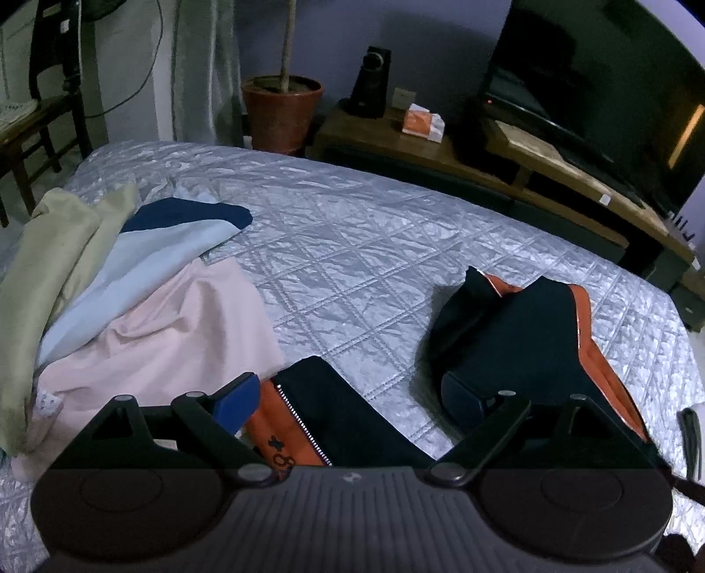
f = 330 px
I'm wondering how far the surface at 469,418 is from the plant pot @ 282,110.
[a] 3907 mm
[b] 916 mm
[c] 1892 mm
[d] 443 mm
b

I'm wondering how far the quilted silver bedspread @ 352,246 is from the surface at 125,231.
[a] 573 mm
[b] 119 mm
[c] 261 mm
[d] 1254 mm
c

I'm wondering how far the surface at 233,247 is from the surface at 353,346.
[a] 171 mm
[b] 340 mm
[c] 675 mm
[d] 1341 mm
a

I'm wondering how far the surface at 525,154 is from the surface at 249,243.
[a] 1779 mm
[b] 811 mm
b

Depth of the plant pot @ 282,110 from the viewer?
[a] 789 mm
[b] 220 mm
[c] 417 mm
a

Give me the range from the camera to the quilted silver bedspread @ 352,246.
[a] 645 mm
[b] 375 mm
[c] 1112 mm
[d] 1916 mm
b

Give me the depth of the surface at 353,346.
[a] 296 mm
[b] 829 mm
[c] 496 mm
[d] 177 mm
a

